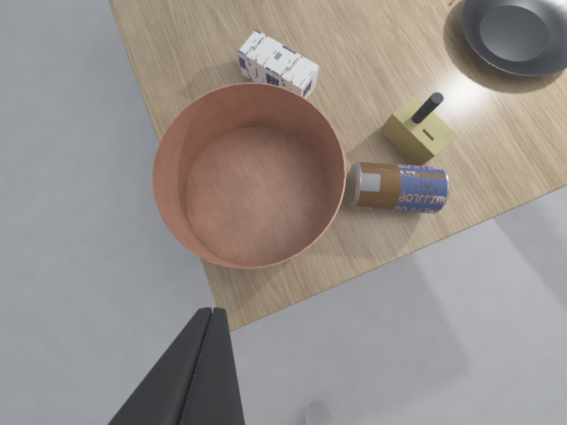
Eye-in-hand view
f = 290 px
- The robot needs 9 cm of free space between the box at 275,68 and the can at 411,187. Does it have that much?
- Yep
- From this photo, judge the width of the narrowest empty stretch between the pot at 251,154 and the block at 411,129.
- 12 cm
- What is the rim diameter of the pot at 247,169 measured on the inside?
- 22 cm
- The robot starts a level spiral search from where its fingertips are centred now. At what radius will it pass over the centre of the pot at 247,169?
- 13 cm
